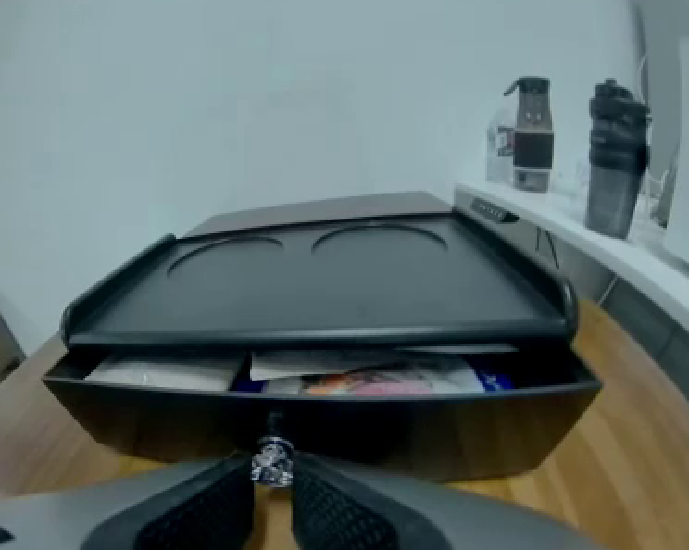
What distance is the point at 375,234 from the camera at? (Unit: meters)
That's 0.195m.

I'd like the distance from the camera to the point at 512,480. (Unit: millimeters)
About 120mm from the camera.

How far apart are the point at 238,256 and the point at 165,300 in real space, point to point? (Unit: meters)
My estimate is 0.055m.

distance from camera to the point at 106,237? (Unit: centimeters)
Somewhere near 75.7cm.

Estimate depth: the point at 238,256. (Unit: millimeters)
Roughly 170mm.

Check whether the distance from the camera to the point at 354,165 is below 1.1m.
Yes

